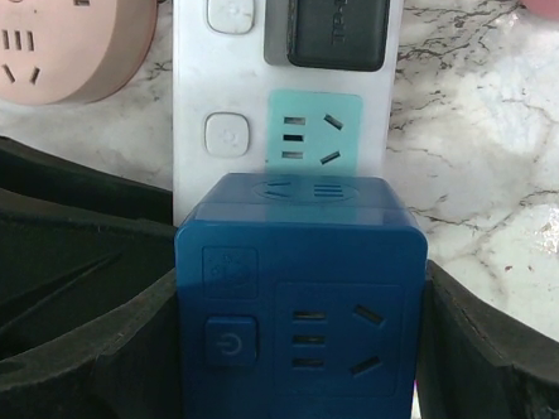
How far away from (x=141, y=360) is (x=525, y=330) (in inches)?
2.88

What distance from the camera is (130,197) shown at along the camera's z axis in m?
0.203

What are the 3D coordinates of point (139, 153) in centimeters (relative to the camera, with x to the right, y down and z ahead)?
(-6.8, -2.8, 25.2)

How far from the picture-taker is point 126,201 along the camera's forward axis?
203 mm

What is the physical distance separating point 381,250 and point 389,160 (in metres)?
0.107

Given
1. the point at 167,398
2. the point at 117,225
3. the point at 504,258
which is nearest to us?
the point at 167,398

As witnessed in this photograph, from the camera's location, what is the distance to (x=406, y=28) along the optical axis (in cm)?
19.4

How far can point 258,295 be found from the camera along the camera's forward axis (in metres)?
0.115

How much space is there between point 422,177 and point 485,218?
32 millimetres

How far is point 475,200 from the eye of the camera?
203 mm

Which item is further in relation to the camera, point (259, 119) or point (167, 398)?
point (259, 119)

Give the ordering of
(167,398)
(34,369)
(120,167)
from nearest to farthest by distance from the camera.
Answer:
(34,369) < (167,398) < (120,167)

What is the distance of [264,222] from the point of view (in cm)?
11.3

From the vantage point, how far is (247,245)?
0.113m

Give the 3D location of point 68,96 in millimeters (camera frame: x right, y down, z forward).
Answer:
(-90, -49, 222)

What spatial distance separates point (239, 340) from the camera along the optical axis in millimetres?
117

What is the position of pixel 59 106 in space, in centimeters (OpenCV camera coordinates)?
(-11.0, -5.2, 26.0)

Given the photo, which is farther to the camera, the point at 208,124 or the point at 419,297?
the point at 208,124

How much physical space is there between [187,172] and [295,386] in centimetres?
9.2

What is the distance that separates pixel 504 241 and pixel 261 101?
0.387ft

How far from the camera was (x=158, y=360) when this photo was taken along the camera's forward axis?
0.352ft

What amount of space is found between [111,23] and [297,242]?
0.469 ft

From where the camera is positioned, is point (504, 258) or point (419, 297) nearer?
point (419, 297)
